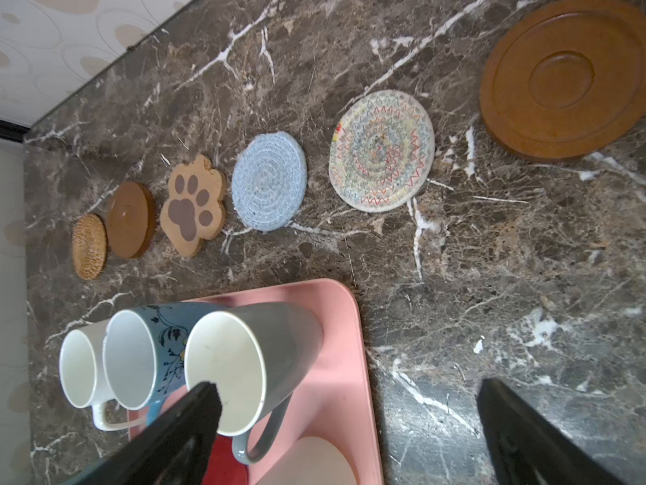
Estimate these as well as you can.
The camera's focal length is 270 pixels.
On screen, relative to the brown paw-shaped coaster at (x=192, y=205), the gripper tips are lower.
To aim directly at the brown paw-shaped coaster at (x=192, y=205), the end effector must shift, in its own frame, down.
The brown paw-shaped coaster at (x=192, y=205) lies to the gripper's left.
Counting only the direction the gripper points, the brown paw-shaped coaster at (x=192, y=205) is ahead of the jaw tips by 28.1 cm.
